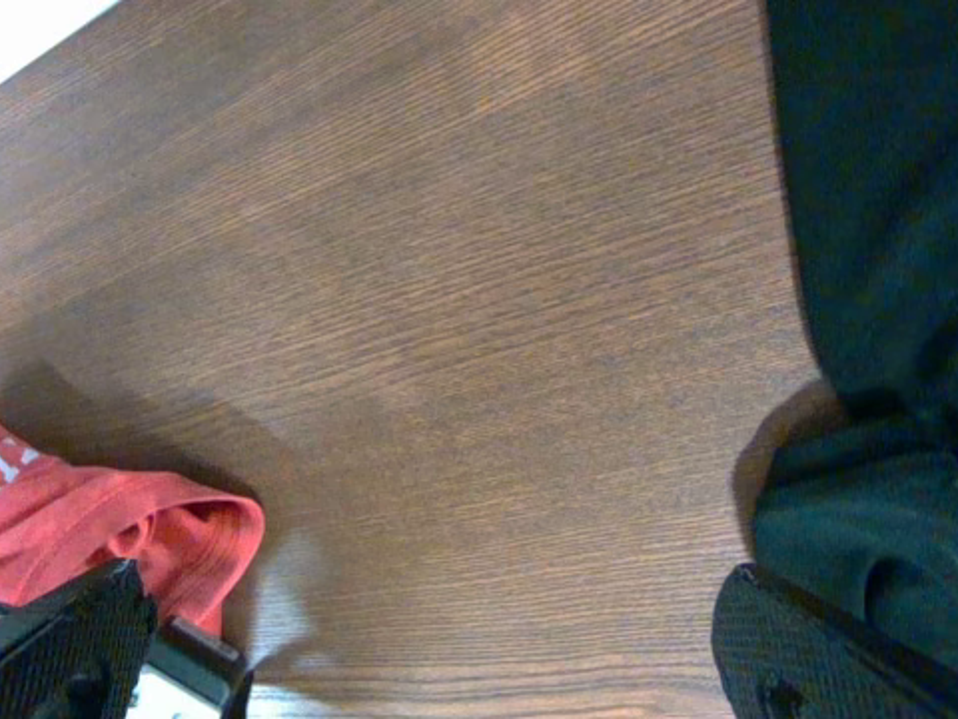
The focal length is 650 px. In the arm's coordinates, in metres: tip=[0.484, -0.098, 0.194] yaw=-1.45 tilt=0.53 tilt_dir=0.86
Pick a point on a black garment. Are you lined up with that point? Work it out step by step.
Black garment: pixel (913, 522)
Spot straight below the gripper: (602, 418)
Offset right in the picture ≈ 0.109 m
Offset up in the picture ≈ -0.027 m
Picture right, in the arm's axes = (cos(yaw), sin(yaw)) = (cos(-1.45), sin(-1.45)) = (0.121, -0.993)
Picture up, in the arm's axes = (-sin(yaw), cos(yaw)) = (0.993, 0.121)
Move = offset right × picture right + offset up × picture up = 0.109 × (0.121, -0.993) + (-0.027) × (0.993, 0.121) = (-0.014, -0.112) m
Goal = tip + move = (0.484, -0.098) + (-0.014, -0.112) = (0.470, -0.210) m
Distance to move = √((-0.014)² + (-0.112)²) = 0.113 m
Lined up (within 0.02 m)? 0.113 ≥ 0.02, so no
